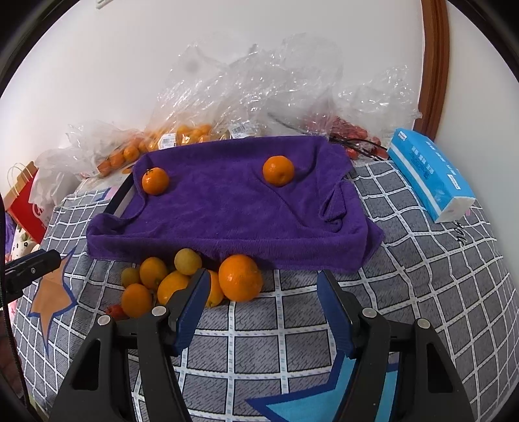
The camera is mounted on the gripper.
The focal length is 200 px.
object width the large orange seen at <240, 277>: 0.035 m
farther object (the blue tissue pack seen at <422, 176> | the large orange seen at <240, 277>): the blue tissue pack
